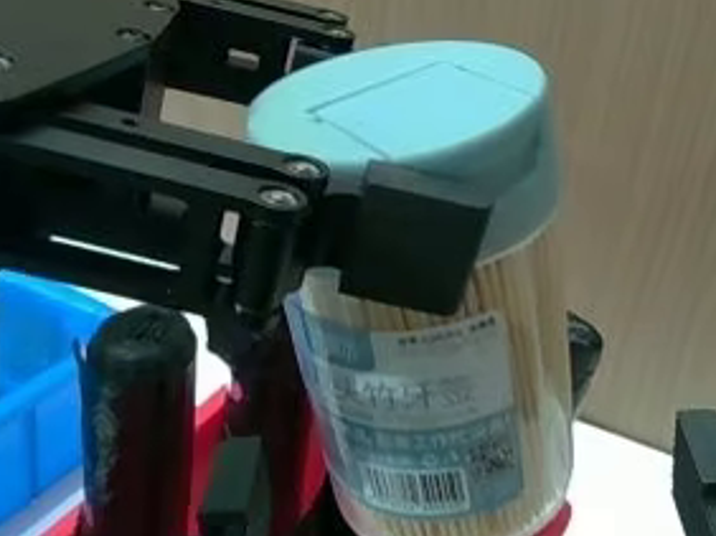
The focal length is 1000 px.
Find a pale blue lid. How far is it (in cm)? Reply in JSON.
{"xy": [455, 113], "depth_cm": 14.7}
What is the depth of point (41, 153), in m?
0.115
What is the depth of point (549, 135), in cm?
15.3
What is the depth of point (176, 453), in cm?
36.0
